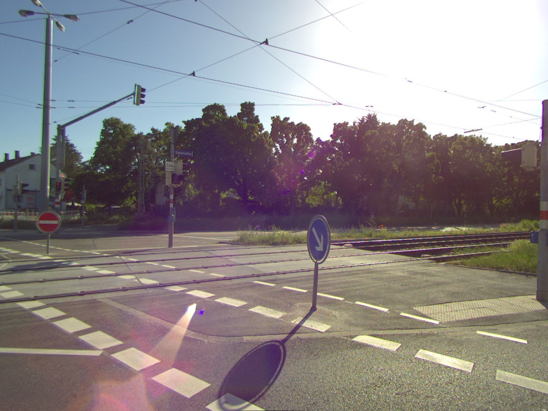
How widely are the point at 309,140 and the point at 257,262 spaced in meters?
36.6

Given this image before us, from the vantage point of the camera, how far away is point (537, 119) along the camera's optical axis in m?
5.78

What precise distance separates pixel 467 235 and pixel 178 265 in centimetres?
1699

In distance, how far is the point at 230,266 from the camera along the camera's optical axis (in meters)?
7.83

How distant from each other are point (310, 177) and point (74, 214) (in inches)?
1116

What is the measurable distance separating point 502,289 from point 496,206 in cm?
7649

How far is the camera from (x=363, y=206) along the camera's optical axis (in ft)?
186

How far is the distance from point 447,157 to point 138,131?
5043 cm

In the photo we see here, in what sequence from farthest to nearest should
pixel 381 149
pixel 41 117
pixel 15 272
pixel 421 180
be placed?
pixel 421 180 > pixel 381 149 > pixel 41 117 > pixel 15 272

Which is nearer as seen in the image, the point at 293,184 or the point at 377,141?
the point at 377,141

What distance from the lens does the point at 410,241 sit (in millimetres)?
14323

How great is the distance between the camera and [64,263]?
816cm

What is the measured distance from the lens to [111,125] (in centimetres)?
6605

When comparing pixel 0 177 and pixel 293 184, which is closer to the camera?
pixel 293 184

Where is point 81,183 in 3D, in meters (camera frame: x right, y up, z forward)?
(-18.72, 2.03, 32.58)

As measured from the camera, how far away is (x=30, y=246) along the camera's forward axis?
1183 centimetres

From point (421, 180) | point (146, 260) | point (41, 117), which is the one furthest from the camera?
point (421, 180)

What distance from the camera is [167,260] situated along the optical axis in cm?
877

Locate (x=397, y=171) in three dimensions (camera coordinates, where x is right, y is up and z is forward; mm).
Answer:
(14589, 3916, 40099)

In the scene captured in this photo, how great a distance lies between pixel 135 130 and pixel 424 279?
197ft

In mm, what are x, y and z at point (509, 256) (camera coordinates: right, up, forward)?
(6096, -1278, 8779)

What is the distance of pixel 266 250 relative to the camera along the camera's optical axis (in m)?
10.7

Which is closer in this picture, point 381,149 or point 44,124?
point 44,124
